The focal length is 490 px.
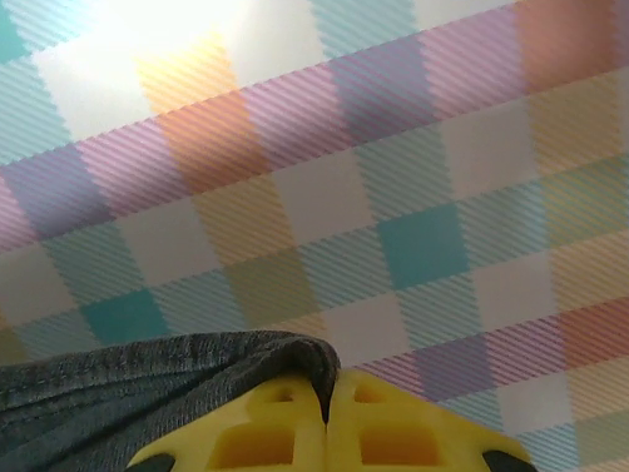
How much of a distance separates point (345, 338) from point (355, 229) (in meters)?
0.140

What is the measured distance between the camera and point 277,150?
489 mm

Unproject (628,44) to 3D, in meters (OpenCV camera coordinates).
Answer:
(0.295, -0.180, 0.445)

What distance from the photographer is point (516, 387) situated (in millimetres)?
615

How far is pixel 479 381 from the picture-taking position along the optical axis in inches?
24.02

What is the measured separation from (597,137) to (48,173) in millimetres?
556

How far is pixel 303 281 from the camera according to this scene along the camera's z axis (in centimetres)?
55.1

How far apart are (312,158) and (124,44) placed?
0.205m

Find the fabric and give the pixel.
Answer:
(117, 395)

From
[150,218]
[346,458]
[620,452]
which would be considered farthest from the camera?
[620,452]

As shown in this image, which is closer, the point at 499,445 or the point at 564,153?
the point at 499,445

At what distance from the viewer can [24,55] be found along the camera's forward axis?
451mm

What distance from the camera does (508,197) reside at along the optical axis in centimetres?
51.0

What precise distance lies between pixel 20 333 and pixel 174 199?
0.847 feet

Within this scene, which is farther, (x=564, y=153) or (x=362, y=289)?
(x=362, y=289)

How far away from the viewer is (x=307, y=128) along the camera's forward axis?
0.480 meters

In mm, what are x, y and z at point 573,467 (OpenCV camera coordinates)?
(353, 315, 673)

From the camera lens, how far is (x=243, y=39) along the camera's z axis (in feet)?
1.460
